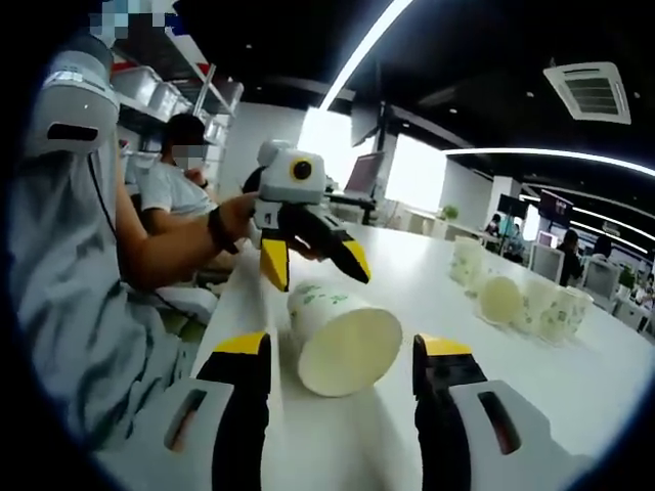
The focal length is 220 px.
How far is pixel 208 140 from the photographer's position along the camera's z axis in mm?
2231

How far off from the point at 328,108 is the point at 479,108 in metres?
3.235

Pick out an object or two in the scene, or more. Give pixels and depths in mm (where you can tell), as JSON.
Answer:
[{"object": "white table", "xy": [430, 272], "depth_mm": 456}, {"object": "white paper cup", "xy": [342, 337]}]

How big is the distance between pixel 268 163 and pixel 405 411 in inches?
11.01

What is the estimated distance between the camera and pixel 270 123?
13.886 feet

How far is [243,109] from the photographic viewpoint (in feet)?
13.073

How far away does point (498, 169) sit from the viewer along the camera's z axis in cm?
452.7

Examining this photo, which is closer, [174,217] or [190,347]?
[190,347]

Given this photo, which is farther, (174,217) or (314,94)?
(314,94)

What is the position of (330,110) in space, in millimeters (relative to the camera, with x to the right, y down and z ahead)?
(-189, -2940, 4388)

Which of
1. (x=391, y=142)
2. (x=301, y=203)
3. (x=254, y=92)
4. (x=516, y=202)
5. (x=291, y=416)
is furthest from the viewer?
(x=391, y=142)

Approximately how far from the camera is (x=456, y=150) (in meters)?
4.530

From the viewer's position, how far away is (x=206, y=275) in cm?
81.8

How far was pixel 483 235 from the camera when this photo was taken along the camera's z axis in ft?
10.533

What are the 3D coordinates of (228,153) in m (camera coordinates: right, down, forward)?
(-2.443, -1.889, 4.142)

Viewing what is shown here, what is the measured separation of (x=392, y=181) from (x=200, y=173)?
4.829m

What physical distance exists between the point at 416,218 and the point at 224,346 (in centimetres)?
516.0

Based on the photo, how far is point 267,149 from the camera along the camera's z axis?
0.775ft
